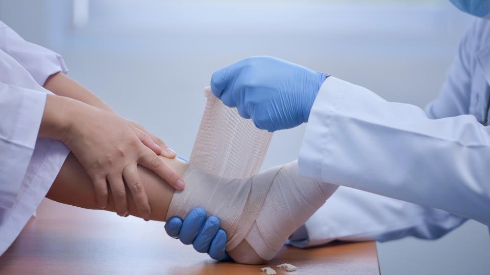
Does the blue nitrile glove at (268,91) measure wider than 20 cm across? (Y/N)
N

